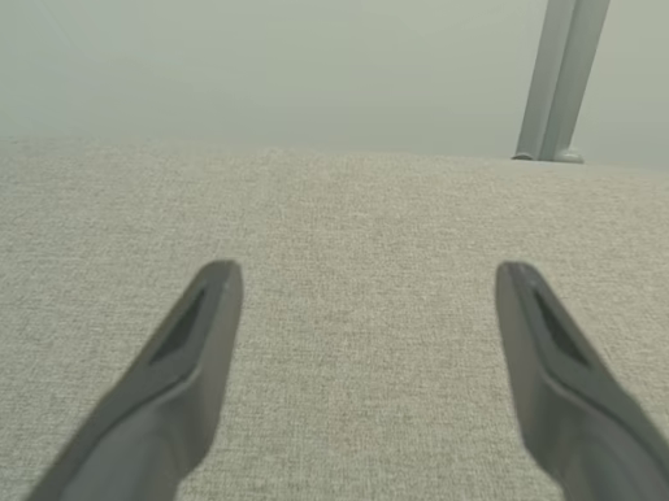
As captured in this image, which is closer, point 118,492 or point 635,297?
point 118,492

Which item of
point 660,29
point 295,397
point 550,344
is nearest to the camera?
point 550,344

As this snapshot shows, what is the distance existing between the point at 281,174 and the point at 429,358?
17.2 cm

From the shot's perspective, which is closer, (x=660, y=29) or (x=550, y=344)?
(x=550, y=344)

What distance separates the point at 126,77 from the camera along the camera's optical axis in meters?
0.694

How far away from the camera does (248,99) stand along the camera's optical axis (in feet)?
2.350

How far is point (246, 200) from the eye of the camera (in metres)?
0.359

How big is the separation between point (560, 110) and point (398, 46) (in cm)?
20.7

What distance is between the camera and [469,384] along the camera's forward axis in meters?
0.249

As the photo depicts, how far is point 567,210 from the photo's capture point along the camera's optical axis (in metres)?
0.369

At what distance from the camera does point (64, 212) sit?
0.341 metres

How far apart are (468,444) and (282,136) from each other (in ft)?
1.871

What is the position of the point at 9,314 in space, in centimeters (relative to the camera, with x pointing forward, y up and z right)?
(27.0, -2.7, -13.7)

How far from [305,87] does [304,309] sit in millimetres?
479

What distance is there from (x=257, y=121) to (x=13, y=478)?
571mm

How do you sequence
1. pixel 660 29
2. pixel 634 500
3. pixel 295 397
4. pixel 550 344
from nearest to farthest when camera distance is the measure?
pixel 634 500 → pixel 550 344 → pixel 295 397 → pixel 660 29

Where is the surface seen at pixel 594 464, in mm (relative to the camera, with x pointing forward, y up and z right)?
(76, -26, 31)

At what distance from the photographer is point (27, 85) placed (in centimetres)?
69.4

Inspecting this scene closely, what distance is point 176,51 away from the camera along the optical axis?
681mm

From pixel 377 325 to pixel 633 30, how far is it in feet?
1.864

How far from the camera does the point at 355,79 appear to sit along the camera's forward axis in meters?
0.710

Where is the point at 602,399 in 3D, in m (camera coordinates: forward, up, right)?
(0.081, -0.019, 0.034)

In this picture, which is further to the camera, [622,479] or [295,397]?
[295,397]
